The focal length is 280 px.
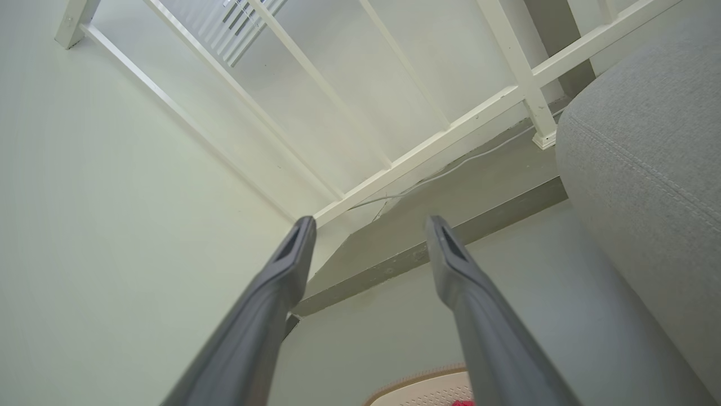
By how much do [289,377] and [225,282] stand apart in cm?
36.0

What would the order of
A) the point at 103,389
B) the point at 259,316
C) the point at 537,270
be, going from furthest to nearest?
the point at 103,389 > the point at 537,270 > the point at 259,316

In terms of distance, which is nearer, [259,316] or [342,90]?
[259,316]

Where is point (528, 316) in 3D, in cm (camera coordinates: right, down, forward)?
(31.1, 21.0, 50.7)

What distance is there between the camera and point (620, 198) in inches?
10.32

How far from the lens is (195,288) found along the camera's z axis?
864 millimetres

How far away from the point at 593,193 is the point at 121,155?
3.431 feet

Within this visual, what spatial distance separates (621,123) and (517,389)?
342 mm

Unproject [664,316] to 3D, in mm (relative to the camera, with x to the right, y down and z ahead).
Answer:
(307, 114, 263)

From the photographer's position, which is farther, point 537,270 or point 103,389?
point 103,389

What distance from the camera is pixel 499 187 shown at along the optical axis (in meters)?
0.700

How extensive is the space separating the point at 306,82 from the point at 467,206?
650mm

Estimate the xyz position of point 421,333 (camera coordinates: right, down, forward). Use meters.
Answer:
(0.142, 0.303, 0.639)

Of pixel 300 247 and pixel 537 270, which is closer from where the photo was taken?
pixel 300 247

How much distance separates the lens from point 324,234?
1045 mm

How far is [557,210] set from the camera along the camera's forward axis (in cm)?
62.1

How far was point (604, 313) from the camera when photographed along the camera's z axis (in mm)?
429

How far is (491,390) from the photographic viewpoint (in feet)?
0.188

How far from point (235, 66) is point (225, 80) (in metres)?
0.239

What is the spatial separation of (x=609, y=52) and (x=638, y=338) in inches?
28.30

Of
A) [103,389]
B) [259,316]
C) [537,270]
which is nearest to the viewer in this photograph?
[259,316]

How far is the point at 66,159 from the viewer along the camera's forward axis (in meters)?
0.695

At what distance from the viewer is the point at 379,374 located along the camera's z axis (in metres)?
0.639
